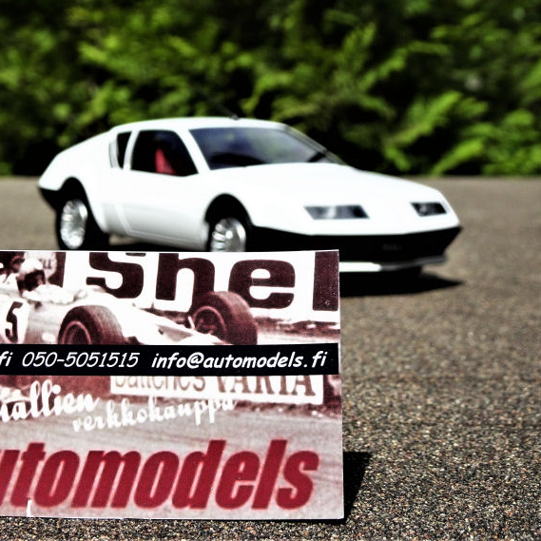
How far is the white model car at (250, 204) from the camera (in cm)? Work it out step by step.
Edges: (38, 183), (457, 215)
Actual size ≈ 19.4 cm
Size in the image = √((457 - 38)² + (215 - 183)²) = 420 px
Focal length ≈ 1320 px
Depth = focal length × actual size / size in the image = 1320 × 19.4 / 420 = 61.0 cm
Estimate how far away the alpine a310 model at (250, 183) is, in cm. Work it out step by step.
Edges: (38, 183), (457, 215)
Actual size ≈ 19.4 cm
Size in the image = √((457 - 38)² + (215 - 183)²) = 420 px
Depth = focal length × actual size / size in the image = 1320 × 19.4 / 420 = 61.0 cm
